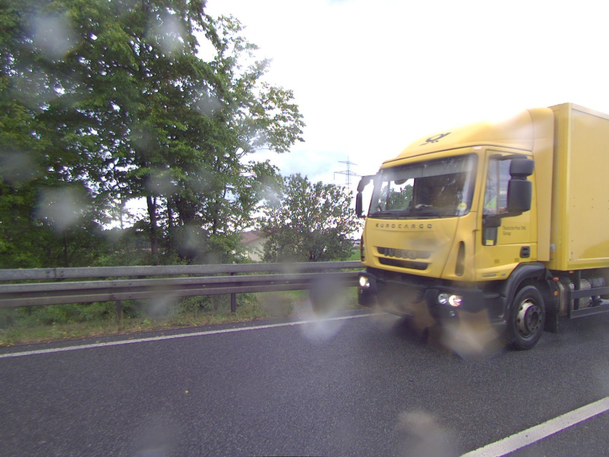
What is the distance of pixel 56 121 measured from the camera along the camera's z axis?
7.74 metres

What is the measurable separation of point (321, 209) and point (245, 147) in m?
19.7

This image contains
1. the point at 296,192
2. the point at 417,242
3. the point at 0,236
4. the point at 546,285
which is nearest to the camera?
the point at 546,285

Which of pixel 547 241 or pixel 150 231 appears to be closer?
pixel 547 241

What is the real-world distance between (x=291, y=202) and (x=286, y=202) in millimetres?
2308

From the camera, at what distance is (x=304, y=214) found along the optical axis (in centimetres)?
3085

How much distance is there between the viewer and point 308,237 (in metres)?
32.7

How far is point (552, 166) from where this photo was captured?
5706mm

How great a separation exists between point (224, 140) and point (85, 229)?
18.3 feet

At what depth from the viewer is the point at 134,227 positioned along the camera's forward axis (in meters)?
8.94

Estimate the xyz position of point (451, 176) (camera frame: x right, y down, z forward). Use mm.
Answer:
(2389, -821, 6213)

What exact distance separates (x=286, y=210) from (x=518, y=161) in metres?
26.0

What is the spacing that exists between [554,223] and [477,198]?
153 cm

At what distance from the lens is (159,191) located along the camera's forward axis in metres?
8.78

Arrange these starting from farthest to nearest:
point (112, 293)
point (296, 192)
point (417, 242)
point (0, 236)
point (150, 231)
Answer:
point (296, 192), point (150, 231), point (0, 236), point (417, 242), point (112, 293)

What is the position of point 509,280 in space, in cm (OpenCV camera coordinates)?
(282, 69, 529)

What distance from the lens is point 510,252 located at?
515 centimetres

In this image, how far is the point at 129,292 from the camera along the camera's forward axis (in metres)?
5.79

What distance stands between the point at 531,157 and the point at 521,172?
1.09 ft

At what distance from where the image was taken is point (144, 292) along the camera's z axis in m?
5.90

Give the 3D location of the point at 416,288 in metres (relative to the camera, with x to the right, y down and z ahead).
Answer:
(1.80, 0.94, 6.14)

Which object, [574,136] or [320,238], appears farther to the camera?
[320,238]

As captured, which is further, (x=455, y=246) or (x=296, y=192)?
(x=296, y=192)
